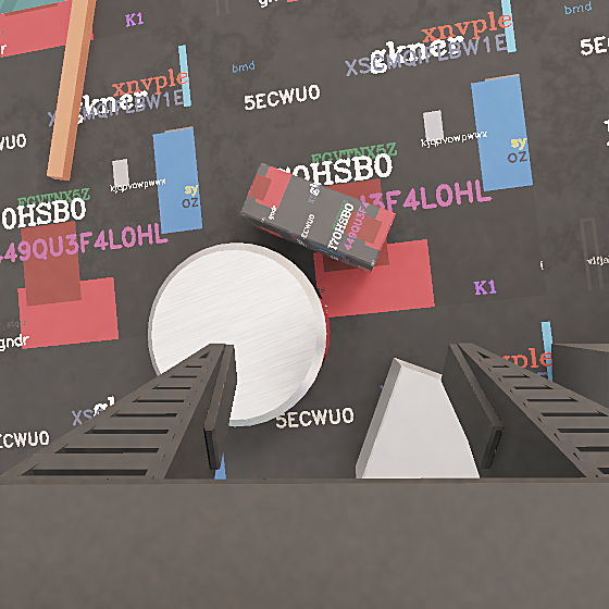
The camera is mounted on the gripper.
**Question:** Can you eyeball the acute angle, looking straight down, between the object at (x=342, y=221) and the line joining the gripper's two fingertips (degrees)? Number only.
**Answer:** 23

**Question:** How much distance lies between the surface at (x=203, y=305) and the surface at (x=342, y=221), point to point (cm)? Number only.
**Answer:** 7.3

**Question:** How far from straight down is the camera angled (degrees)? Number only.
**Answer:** 7

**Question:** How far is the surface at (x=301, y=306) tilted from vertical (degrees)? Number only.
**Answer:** 90

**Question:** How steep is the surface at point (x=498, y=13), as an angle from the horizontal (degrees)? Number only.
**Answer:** 0

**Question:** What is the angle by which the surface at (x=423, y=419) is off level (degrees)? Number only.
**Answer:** 0

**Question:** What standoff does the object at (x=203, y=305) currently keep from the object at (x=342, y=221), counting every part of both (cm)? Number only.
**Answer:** 1.0

